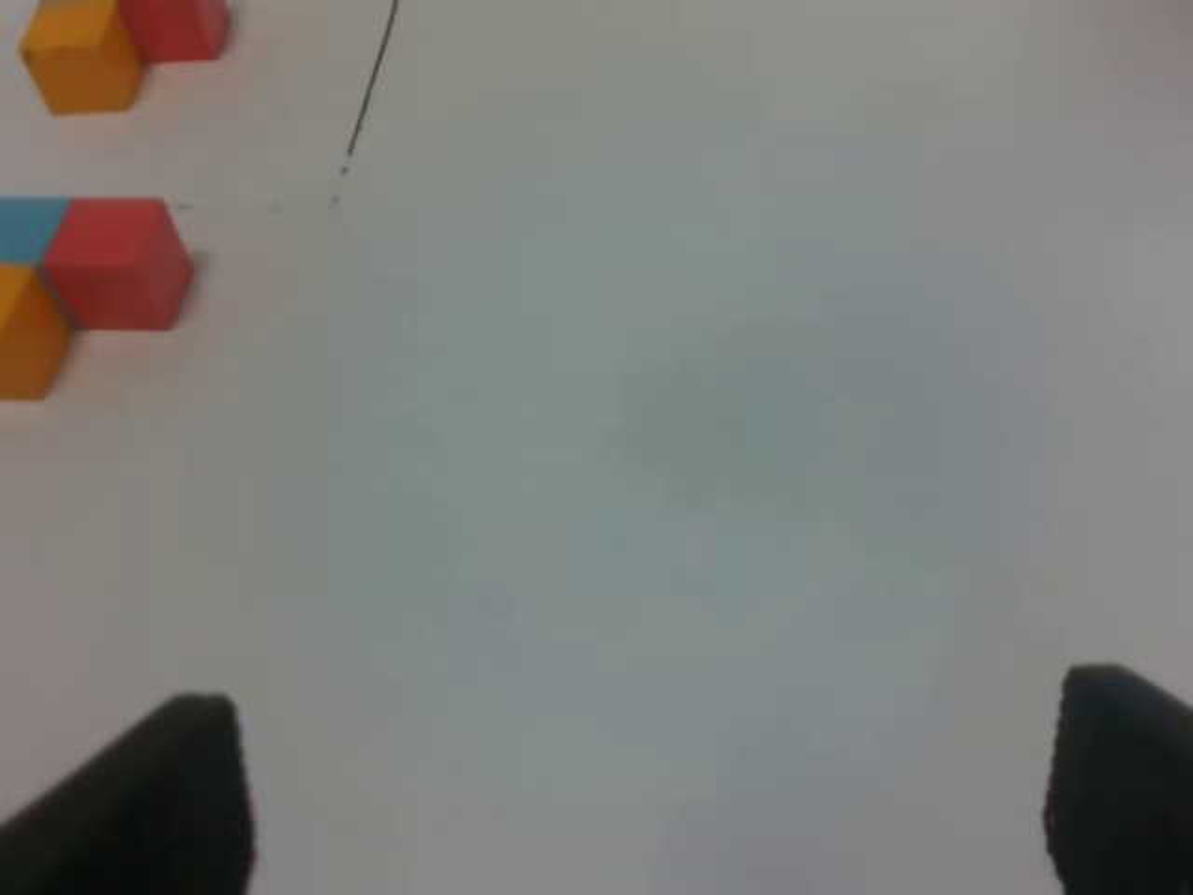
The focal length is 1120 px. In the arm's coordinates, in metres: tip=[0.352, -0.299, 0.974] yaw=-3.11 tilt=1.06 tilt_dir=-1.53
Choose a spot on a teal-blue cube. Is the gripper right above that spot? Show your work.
Teal-blue cube: at (30, 222)
Spot straight below the gripper: below the picture
Offset right in the picture ~ -0.223 m
Offset up in the picture ~ 0.292 m
Picture right, in the arm's axes = (cos(yaw), sin(yaw)) = (cos(-3.11), sin(-3.11)) = (-1.000, -0.032)
Picture up, in the arm's axes = (-sin(yaw), cos(yaw)) = (0.032, -1.000)
Move = offset right * picture right + offset up * picture up = -0.223 * (-1.000, -0.032) + 0.292 * (0.032, -1.000) = (0.232, -0.285) m
New position = tip + move = (0.352, -0.299) + (0.232, -0.285) = (0.584, -0.584) m
Distance to move = sqrt(0.232**2 + (-0.285)**2) = 0.367 m
Lined up (within 0.02 m)? 0.367 >= 0.02, so no
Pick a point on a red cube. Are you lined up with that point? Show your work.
Red cube: at (118, 265)
Spot straight below the gripper: below the picture
Offset right in the picture ~ -0.184 m
Offset up in the picture ~ 0.267 m
Picture right, in the arm's axes = (cos(yaw), sin(yaw)) = (cos(-3.11), sin(-3.11)) = (-1.000, -0.032)
Picture up, in the arm's axes = (-sin(yaw), cos(yaw)) = (0.032, -1.000)
Move = offset right * picture right + offset up * picture up = -0.184 * (-1.000, -0.032) + 0.267 * (0.032, -1.000) = (0.193, -0.261) m
New position = tip + move = (0.352, -0.299) + (0.193, -0.261) = (0.545, -0.560) m
Distance to move = sqrt(0.193**2 + (-0.261)**2) = 0.325 m
Lined up (within 0.02 m)? 0.325 >= 0.02, so no
